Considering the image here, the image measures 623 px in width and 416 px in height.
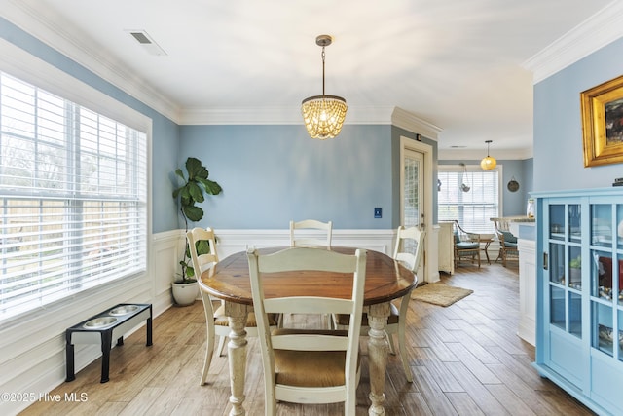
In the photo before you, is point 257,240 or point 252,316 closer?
point 252,316

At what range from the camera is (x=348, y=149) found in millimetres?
4023

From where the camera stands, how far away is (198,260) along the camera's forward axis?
217 cm

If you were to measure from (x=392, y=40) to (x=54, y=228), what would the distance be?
9.07 ft

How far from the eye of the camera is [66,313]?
2.19 m

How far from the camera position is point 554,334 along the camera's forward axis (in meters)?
2.06

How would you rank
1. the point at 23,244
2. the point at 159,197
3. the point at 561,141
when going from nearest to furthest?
1. the point at 23,244
2. the point at 561,141
3. the point at 159,197

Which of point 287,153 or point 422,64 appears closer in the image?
point 422,64

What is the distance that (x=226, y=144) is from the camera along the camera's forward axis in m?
4.04

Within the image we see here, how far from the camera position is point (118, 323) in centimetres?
223

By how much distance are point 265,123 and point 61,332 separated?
2.93m

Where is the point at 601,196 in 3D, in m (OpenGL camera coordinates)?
(1.60, 0.06, -1.72)

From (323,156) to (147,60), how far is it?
215 cm

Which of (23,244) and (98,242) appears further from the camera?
(98,242)

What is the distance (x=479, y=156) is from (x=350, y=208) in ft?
15.4

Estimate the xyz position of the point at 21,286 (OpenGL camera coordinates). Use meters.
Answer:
(-1.76, -0.48, -1.89)

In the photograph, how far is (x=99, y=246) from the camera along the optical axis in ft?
8.48

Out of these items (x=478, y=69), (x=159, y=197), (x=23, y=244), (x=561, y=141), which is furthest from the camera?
(x=159, y=197)

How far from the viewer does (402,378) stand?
7.17ft

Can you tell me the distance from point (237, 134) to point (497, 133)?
4.52 m

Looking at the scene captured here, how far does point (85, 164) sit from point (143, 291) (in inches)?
55.3

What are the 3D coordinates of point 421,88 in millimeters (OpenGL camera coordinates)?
(1176, 1274, -3316)

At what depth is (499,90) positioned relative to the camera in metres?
3.40
